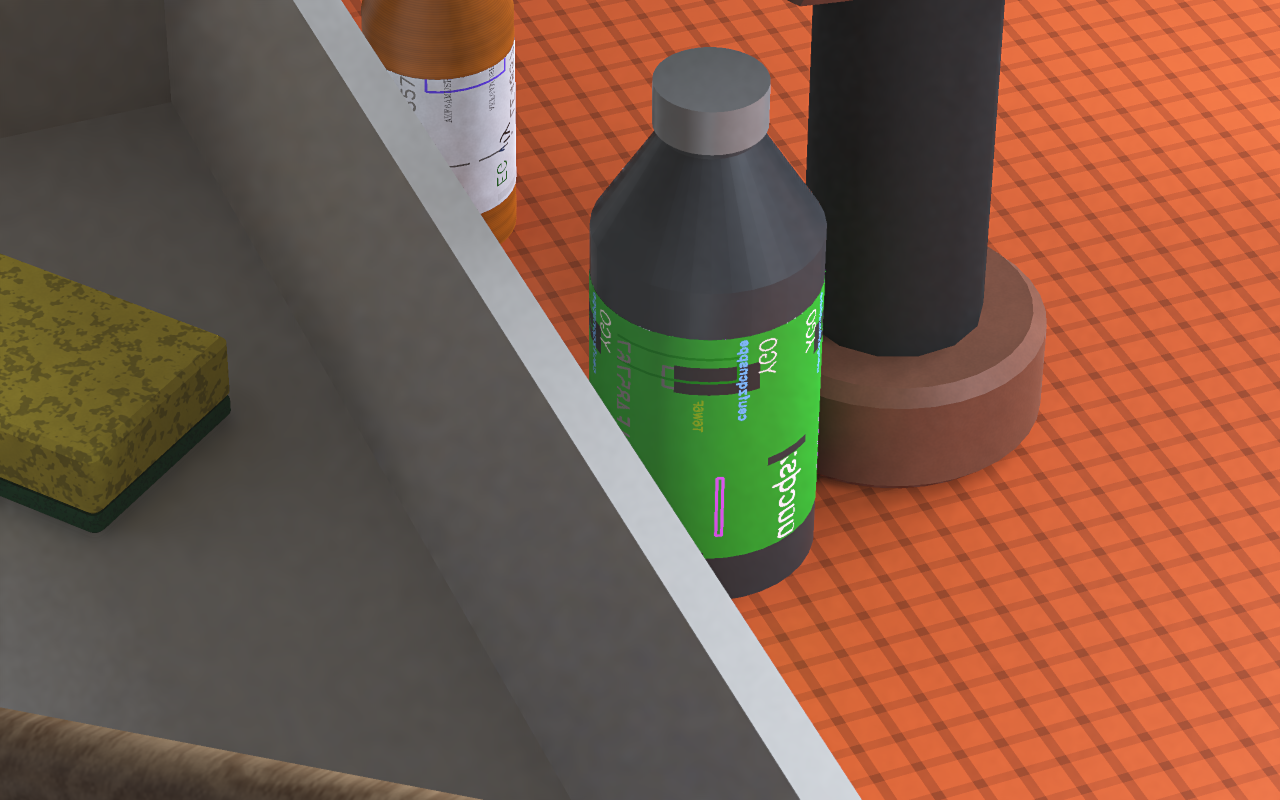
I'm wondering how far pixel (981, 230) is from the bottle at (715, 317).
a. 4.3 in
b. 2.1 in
a.

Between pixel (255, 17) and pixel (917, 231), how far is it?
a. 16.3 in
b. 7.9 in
b.

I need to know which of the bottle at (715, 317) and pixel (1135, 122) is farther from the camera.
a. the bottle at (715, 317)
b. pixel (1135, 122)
b.

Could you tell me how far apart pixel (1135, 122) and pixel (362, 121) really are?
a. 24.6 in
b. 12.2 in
b.

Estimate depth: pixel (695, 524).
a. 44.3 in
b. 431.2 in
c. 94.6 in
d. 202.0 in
a.

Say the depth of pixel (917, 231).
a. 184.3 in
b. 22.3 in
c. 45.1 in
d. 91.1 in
c.

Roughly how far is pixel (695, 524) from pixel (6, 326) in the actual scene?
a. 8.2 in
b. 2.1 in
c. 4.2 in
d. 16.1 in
a.

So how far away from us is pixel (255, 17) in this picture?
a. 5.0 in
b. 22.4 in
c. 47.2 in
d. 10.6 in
c.

